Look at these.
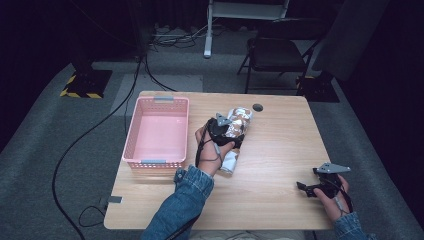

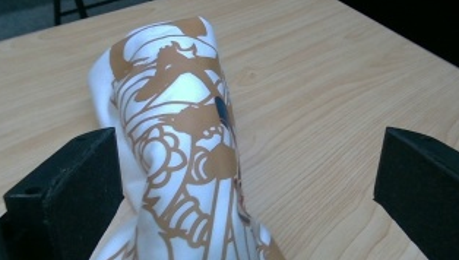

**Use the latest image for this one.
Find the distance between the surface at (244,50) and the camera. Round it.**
~37 cm

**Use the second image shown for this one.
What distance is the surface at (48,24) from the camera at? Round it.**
~140 cm

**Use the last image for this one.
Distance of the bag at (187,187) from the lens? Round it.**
~15 cm

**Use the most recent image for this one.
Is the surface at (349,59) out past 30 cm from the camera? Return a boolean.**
true

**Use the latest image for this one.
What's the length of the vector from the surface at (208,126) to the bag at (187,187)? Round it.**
~4 cm

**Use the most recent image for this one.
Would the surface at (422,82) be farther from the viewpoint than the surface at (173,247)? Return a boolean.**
true

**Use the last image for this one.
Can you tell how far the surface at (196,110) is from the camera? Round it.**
~17 cm

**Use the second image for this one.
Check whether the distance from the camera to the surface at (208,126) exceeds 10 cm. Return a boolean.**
true

